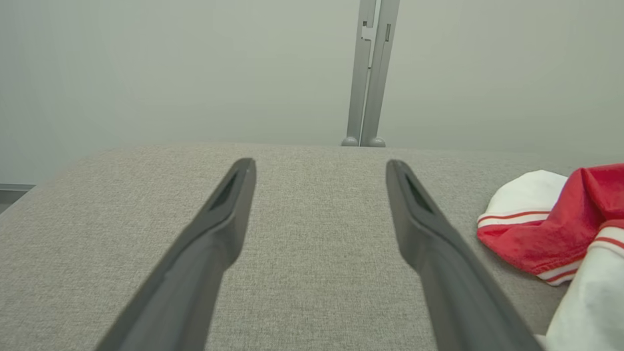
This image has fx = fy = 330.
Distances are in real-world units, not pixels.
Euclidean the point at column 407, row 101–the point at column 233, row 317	63 centimeters
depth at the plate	can't see any plate
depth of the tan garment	not visible
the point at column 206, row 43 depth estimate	66 centimeters
